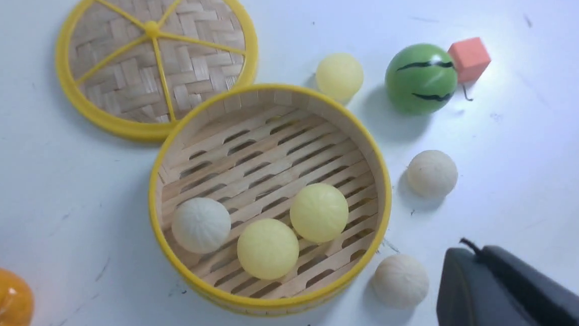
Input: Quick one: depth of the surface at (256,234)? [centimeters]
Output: approx. 40 cm
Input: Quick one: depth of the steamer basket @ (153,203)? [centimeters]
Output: approx. 40 cm
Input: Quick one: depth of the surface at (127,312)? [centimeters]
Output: approx. 43 cm
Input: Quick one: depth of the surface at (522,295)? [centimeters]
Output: approx. 9 cm
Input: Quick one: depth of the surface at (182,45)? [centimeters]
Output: approx. 51 cm
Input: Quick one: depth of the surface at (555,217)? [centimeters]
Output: approx. 49 cm
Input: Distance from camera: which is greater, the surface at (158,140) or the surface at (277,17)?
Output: the surface at (277,17)
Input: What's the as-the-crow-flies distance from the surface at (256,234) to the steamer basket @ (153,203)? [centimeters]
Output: approx. 9 cm
